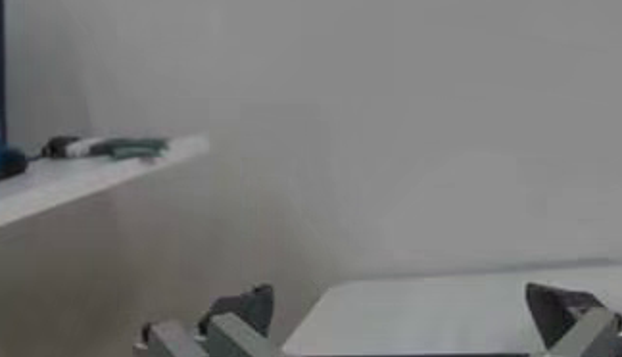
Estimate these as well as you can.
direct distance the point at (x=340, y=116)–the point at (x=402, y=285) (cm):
20.7
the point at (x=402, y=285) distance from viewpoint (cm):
72.4
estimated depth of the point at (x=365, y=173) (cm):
74.5
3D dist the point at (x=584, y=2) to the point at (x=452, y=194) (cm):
25.2
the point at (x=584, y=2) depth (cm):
62.0
